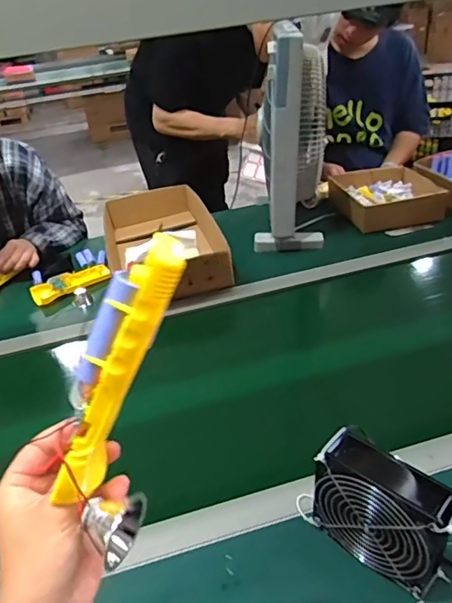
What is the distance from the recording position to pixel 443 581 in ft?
1.640

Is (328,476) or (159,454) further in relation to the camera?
(159,454)

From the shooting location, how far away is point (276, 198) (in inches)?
40.75

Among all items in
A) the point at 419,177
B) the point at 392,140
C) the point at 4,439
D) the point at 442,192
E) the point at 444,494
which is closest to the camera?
the point at 444,494

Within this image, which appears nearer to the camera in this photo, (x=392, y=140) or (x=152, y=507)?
(x=152, y=507)

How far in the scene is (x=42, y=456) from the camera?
12.57 inches

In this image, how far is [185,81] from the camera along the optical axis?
1431 millimetres

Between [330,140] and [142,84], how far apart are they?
0.614m

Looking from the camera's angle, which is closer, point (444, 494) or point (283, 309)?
point (444, 494)

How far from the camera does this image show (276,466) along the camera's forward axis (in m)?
0.790

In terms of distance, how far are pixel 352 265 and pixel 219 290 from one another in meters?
0.258

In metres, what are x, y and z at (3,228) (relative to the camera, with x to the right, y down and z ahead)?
(-0.525, -0.173, 1.169)

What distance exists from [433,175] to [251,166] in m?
0.488

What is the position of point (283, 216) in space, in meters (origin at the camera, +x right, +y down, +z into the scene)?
(0.116, -0.176, 1.056)

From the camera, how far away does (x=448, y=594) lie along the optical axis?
1.605ft

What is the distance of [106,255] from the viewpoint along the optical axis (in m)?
1.130

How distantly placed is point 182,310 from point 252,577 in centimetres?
51.8

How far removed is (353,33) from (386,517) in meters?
1.346

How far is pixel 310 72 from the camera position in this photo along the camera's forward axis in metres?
0.963

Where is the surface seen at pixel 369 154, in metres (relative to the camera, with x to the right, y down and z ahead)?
(0.457, -0.471, 1.661)

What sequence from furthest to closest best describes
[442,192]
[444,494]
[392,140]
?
[392,140] → [442,192] → [444,494]

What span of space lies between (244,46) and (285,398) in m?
1.055

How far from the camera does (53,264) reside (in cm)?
113.7
